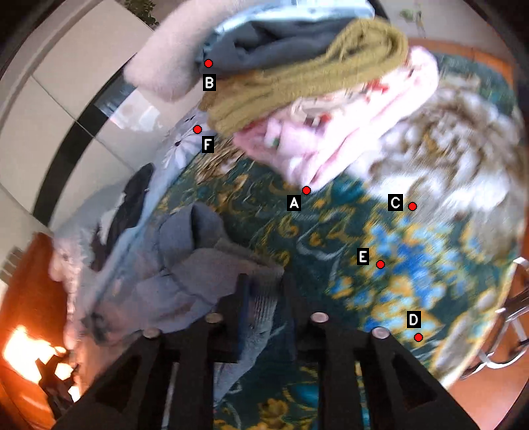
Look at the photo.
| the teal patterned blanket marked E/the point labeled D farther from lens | the teal patterned blanket marked E |
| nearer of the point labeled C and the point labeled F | the point labeled C |
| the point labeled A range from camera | 20.1 centimetres |
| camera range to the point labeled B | 12.1 centimetres |
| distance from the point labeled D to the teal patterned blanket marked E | 6.3 centimetres |
